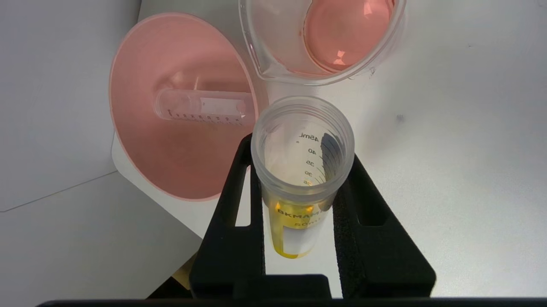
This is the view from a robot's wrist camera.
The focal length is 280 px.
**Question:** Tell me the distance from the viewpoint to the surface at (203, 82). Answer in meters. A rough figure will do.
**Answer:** 0.27

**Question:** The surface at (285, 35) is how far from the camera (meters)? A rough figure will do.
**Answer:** 0.24

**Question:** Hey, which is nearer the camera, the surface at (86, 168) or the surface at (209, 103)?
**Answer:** surface at (209, 103)

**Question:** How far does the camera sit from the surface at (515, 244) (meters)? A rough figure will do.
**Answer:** 0.21

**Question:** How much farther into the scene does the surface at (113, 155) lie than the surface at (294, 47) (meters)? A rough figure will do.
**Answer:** 0.14

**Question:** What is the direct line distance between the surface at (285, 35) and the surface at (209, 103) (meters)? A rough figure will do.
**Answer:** 0.09

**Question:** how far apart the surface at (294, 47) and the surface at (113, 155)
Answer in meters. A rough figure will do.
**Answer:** 0.29

